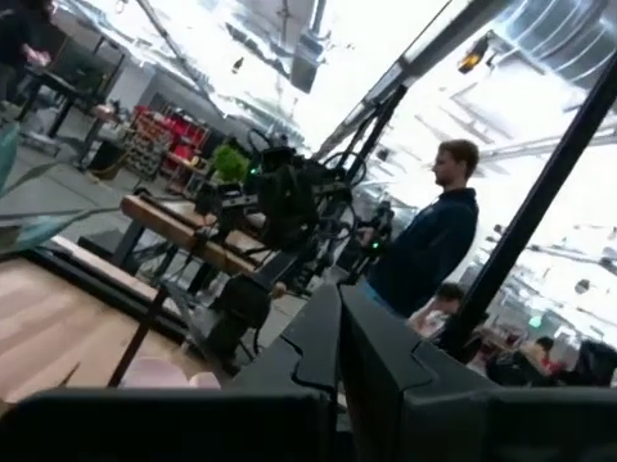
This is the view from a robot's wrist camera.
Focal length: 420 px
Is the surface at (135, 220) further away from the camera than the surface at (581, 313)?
No
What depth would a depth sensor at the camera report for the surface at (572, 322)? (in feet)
14.6 feet
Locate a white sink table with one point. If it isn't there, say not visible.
not visible
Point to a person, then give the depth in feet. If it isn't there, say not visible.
(432, 243), 7.7 feet
